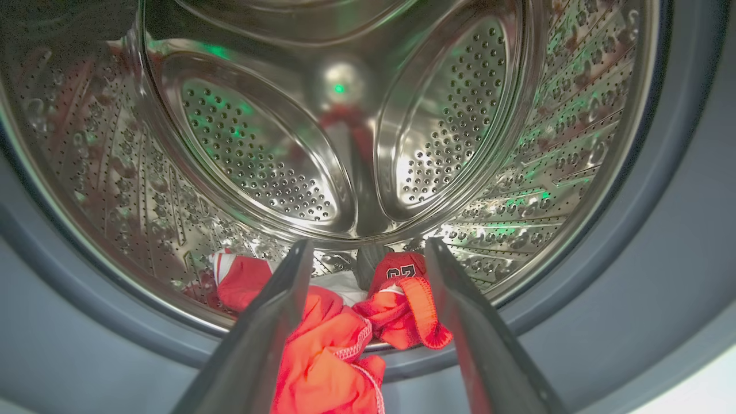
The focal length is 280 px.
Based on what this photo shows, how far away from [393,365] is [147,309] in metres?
0.172

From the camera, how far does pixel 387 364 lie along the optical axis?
0.191m

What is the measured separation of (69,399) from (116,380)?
2.4cm

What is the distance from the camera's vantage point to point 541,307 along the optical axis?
0.150 m

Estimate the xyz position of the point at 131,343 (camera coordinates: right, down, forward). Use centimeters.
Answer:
(-14.5, 8.8, 16.7)

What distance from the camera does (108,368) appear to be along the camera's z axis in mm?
148

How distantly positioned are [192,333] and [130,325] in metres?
0.037

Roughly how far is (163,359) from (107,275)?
0.067m

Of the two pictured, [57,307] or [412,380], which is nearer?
[57,307]

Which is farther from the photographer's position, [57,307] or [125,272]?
[125,272]

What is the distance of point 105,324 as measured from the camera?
0.161 metres

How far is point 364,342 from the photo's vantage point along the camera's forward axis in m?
0.185

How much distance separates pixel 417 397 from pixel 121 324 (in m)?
0.193

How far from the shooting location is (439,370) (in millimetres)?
187

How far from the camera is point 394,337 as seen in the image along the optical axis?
0.620 ft

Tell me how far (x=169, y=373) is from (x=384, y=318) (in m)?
0.139

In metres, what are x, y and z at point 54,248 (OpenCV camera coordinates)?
(-0.177, 0.027, 0.151)

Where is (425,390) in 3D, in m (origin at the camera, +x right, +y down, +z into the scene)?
(0.038, 0.123, 0.181)

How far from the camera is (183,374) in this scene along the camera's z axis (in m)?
0.175

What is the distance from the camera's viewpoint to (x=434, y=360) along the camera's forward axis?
18.9 centimetres
